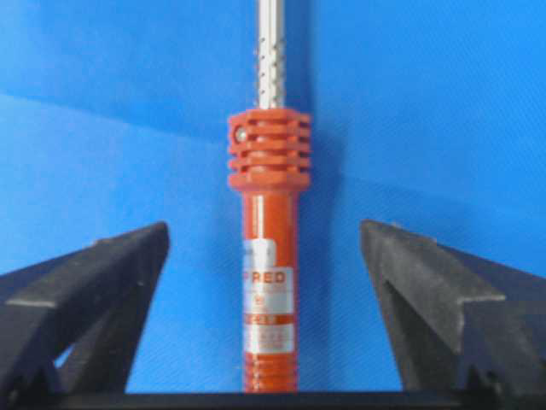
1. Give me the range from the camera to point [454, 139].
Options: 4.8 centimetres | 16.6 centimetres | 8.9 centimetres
16.6 centimetres
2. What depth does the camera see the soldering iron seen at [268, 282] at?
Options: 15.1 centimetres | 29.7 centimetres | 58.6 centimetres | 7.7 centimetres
15.1 centimetres
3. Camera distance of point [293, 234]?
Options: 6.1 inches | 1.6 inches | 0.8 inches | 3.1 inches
6.1 inches
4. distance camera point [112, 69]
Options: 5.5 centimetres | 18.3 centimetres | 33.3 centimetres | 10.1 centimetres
18.3 centimetres
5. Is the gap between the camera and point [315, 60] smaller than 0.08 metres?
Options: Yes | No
No
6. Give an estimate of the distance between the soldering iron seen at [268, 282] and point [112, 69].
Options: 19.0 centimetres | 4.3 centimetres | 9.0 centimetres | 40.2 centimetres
9.0 centimetres
